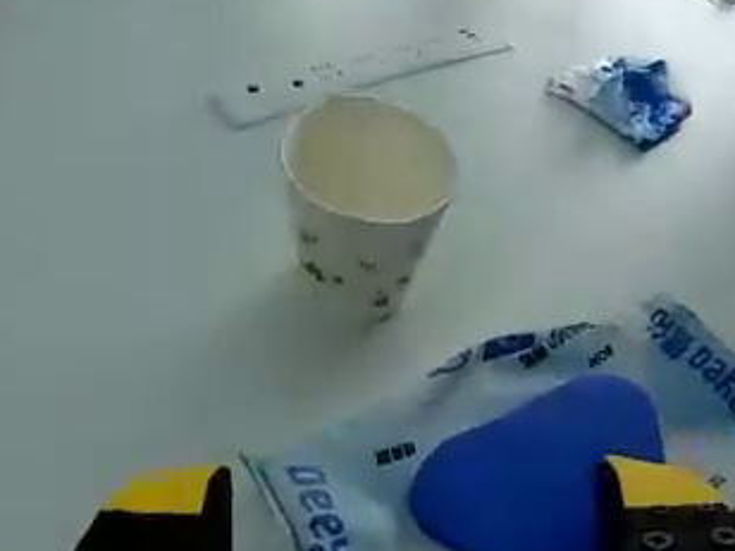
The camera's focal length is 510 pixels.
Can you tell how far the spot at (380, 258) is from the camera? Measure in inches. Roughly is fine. 7in
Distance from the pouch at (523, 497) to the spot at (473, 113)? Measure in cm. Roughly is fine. 27cm
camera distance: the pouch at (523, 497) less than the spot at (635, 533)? Nope
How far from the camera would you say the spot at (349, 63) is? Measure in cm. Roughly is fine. 37cm
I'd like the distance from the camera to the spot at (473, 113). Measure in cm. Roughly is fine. 35cm
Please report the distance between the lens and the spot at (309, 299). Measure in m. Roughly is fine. 0.23m
